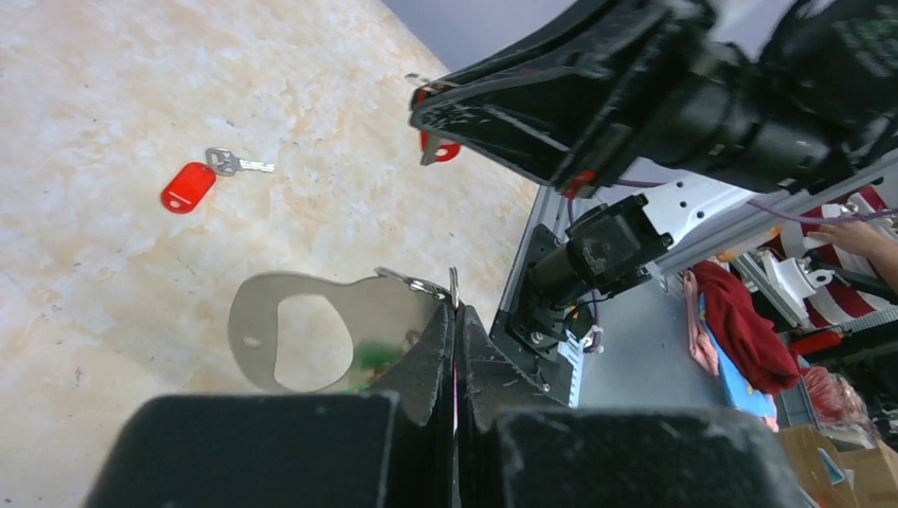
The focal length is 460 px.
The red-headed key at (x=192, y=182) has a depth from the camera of three hundred twenty-eight millimetres.
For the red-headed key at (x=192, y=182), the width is twenty-three millimetres.
